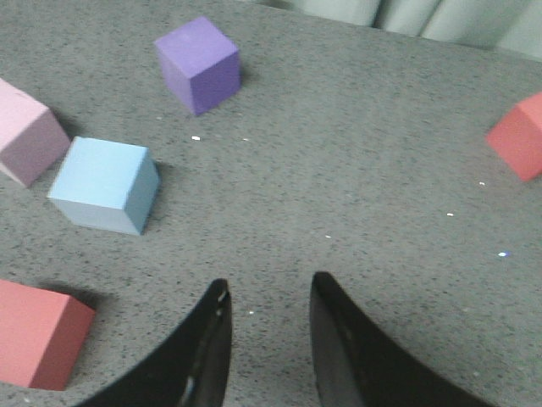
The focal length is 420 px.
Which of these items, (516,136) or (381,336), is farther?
(516,136)

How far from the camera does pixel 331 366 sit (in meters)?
0.090

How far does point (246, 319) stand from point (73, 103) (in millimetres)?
289

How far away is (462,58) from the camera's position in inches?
19.79

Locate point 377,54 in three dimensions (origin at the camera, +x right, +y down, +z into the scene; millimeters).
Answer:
(130, -165, 499)

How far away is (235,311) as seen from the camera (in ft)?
1.168

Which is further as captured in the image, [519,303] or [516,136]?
[516,136]

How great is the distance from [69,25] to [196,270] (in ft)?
1.107

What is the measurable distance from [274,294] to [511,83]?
373 millimetres

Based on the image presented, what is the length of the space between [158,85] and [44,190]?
0.161m

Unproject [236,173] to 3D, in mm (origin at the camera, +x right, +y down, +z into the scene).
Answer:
(-32, -20, 417)

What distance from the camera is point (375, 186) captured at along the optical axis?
0.419m

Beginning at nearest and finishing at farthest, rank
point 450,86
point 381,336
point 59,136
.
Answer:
point 381,336 → point 59,136 → point 450,86

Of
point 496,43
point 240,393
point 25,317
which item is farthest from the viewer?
point 496,43

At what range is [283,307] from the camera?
36.0cm

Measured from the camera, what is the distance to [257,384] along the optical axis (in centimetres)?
33.2

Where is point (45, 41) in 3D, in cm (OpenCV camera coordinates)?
(-25.5, -17.4, 48.0)

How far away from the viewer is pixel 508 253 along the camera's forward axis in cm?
39.4

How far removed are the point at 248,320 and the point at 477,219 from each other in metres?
0.241

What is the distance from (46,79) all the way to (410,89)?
403 mm

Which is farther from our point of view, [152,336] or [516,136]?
[516,136]

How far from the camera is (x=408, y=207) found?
41.1 centimetres

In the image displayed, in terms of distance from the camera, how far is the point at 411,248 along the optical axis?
0.391m
